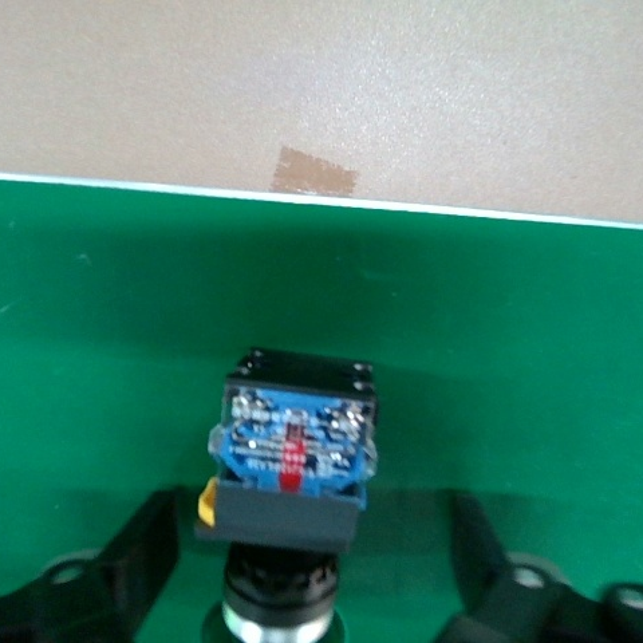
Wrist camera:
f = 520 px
For a straight-on approach to the button near <294, 449>, what lateral and vertical repositioning does the gripper need first? A rough figure will do. Left 2 millimetres, up 40 millimetres
Depth reading at the button near <294, 449>? A rough figure will do. 108 millimetres
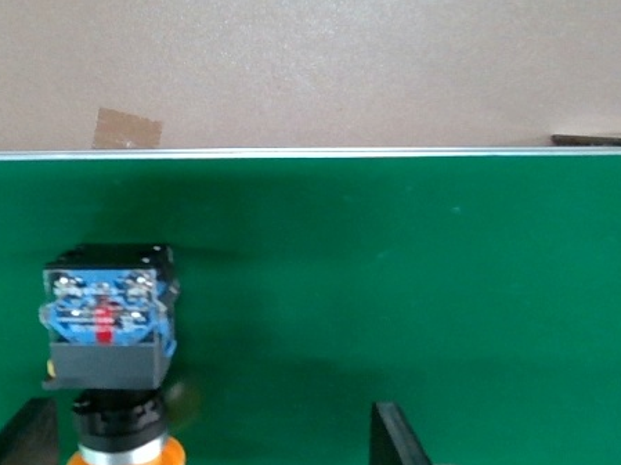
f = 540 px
For a straight-on approach to the yellow-capped button near <111, 349>, what lateral and vertical repositioning does the gripper need first? A rough figure will do. Left 30 millimetres, up 24 millimetres
Depth reading at the yellow-capped button near <111, 349>? A rough figure will do. 152 millimetres
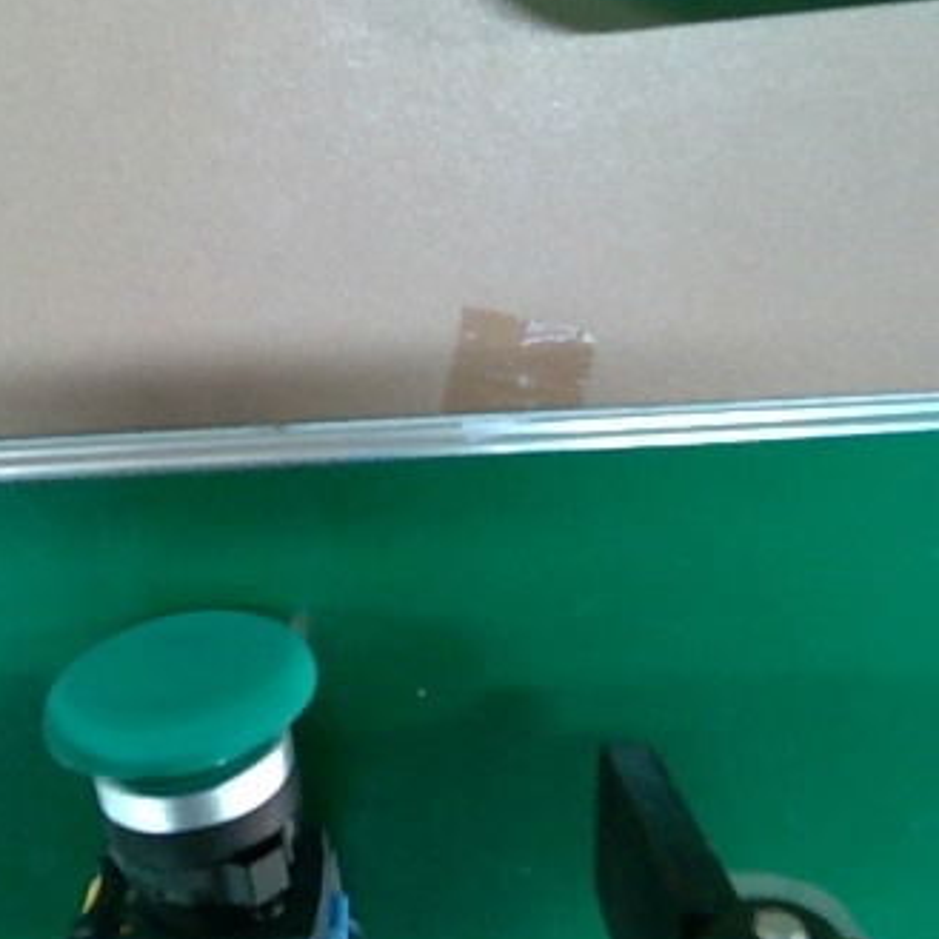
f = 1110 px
Depth reading at the green button near <186, 792>? A rough figure will do. 152 millimetres
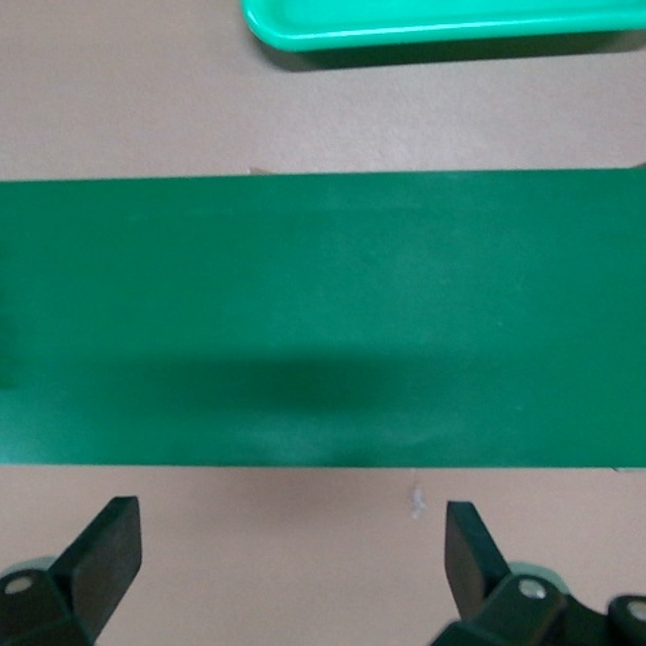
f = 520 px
Depth reading at the belt near <342, 316>? A rough figure will do. 259 millimetres
